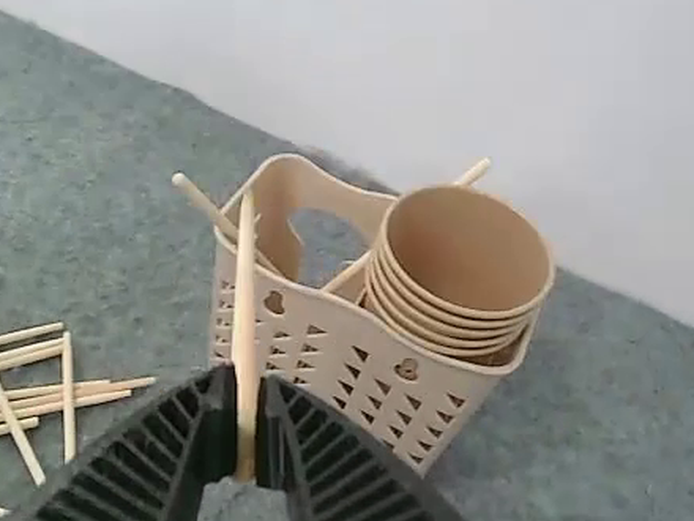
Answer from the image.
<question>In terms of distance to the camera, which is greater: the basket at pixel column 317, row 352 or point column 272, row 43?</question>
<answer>That would be point column 272, row 43.</answer>
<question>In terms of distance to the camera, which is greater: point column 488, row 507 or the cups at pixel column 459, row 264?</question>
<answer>That would be point column 488, row 507.</answer>
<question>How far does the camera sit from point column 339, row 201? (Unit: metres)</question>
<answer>About 0.377 m from the camera.</answer>
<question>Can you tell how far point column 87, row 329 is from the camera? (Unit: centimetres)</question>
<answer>It's roughly 45.3 cm from the lens.</answer>
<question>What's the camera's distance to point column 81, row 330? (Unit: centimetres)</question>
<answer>45.3 cm or so.</answer>
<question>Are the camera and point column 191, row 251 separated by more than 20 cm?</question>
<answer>Yes</answer>
